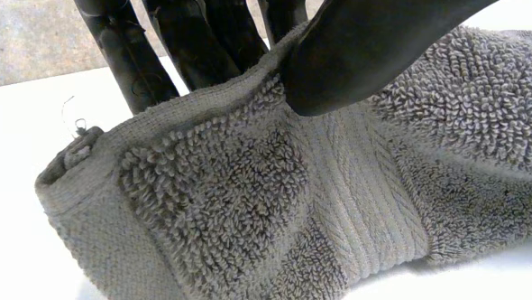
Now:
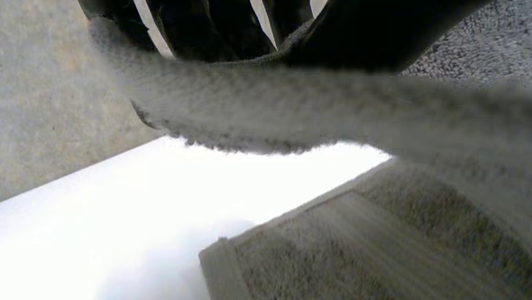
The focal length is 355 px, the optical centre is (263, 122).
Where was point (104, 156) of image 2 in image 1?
[96, 66]
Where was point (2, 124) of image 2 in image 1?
[14, 21]
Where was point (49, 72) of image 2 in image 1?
out of view
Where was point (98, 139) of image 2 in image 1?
[93, 50]
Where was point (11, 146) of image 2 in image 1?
[20, 41]
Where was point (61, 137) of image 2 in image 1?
[62, 42]
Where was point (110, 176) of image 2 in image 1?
[93, 83]
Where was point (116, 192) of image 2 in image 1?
[91, 96]
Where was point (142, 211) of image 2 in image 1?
[100, 114]
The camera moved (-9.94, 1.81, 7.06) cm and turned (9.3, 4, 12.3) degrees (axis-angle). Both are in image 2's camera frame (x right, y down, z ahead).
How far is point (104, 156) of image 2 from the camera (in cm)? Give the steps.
In image 1: (96, 66)
Lens distortion: small
Without the rotation = (96, 66) rotated by (-9.3, -4, -12.3) degrees = (63, 163)
Disparity in x = 63 − 104 = -41 px
Pixels from centre = 63 − 263 = -200 px
Depth = (focal length × move right − pixels from centre × move ahead) / disparity = (355 × (-9.94) − (-200) × 7.06) / (-41) = (-3528.7 − (-1412)) / (-41) = -2116.7 / (-41) = 51.6 cm
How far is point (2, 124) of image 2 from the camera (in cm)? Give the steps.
In image 1: (14, 21)
Lens distortion: small
Without the rotation = (14, 21) rotated by (-9.3, -4, -12.3) degrees = (-30, 136)
Disparity in x = -30 − 2 = -32 px
Pixels from centre = -30 − 263 = -293 px
Depth = (focal length × move right − pixels from centre × move ahead) / disparity = (355 × (-9.94) − (-293) × 7.06) / (-32) = (-3528.7 − (-2068.58)) / (-32) = -1460.12 / (-32) = 45.6 cm
